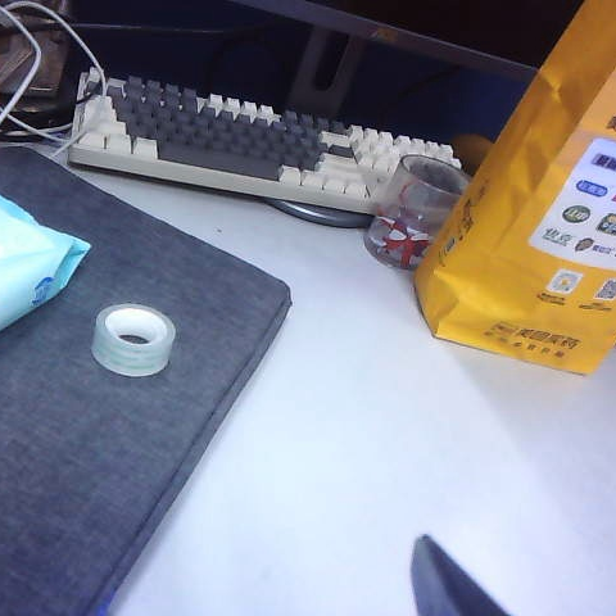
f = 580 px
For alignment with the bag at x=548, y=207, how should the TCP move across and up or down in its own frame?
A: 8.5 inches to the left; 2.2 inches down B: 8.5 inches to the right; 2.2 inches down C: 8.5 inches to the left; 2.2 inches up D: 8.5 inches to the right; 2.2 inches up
B
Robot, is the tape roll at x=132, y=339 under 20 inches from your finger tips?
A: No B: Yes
B
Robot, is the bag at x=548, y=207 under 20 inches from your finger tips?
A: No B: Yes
B
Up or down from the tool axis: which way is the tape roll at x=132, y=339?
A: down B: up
A
